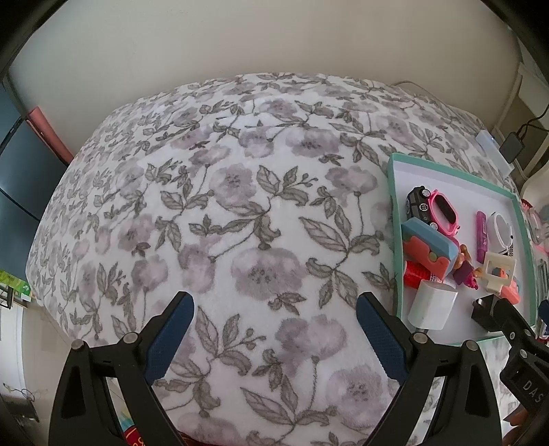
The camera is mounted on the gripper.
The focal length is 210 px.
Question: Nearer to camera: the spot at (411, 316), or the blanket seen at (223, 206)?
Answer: the spot at (411, 316)

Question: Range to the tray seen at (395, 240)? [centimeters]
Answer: 20.3 cm

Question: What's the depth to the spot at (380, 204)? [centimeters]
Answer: 23.7 cm

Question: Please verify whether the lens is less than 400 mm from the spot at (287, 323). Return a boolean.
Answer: true

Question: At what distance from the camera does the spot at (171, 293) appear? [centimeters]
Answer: 22.2 cm

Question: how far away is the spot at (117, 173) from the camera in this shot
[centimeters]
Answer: 33.8 cm

